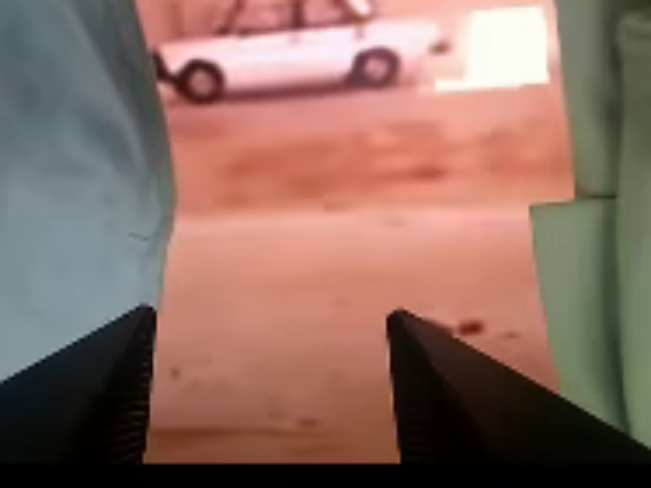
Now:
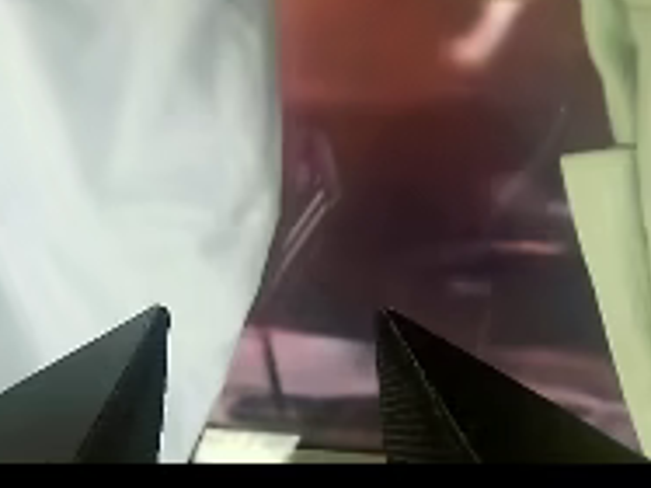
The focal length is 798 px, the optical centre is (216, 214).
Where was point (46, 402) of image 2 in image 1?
on the gripper
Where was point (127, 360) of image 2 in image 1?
on the gripper
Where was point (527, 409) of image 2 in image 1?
on the gripper
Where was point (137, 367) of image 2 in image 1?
on the gripper
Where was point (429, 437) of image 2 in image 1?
on the gripper
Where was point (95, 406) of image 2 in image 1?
on the gripper
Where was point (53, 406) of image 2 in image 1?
on the gripper
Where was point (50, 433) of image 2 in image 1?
on the gripper
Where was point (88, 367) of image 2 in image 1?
on the gripper
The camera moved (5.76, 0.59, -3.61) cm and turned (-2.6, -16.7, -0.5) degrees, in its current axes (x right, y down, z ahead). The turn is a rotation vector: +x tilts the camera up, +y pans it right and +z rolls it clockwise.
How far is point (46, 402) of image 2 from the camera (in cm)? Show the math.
Same point in image 1: it moves with the camera, so can't triangulate
Estimated depth: about 11.7 cm
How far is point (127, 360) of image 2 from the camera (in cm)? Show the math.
Same point in image 1: it moves with the camera, so can't triangulate
Estimated depth: about 13.7 cm
